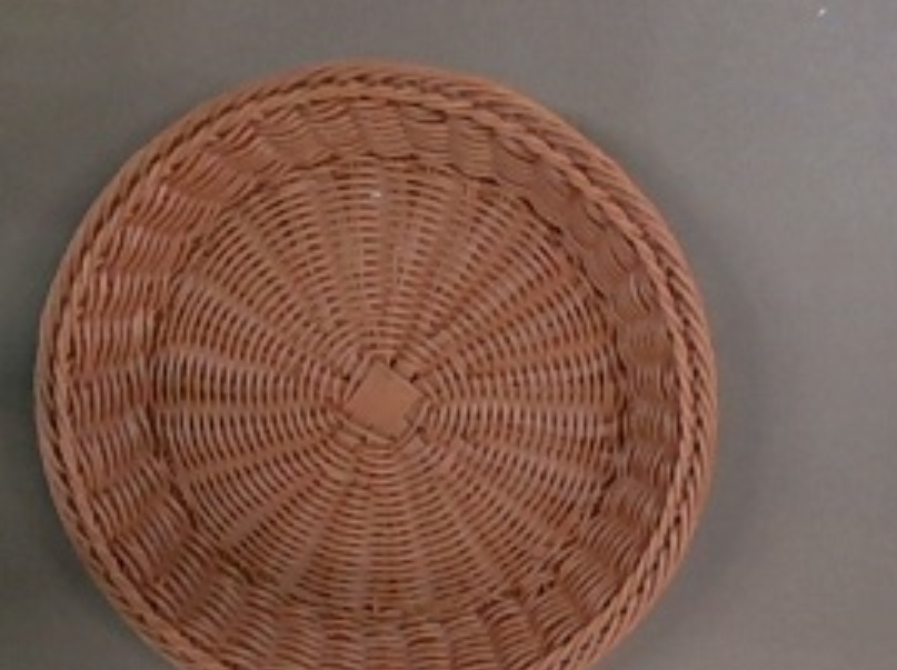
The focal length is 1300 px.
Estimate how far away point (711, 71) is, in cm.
57.2
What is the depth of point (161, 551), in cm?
60.1
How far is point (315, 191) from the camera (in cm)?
57.2
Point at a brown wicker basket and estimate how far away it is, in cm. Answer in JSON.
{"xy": [378, 355], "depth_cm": 59.4}
